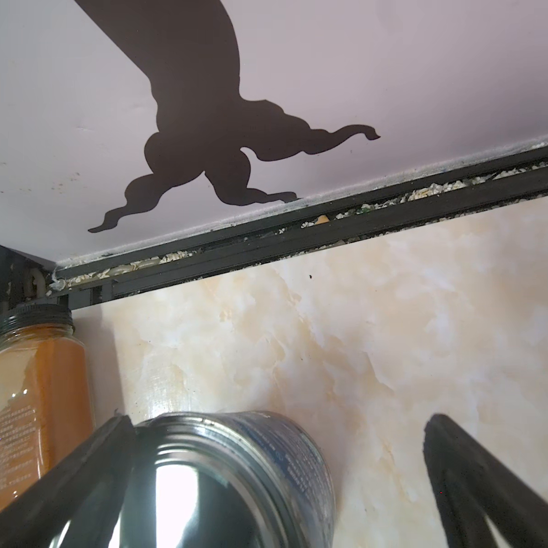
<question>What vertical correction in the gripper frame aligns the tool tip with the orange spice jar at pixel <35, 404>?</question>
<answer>Down by 0.056 metres.</answer>
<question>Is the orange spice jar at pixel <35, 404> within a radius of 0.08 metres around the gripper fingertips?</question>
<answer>No.</answer>
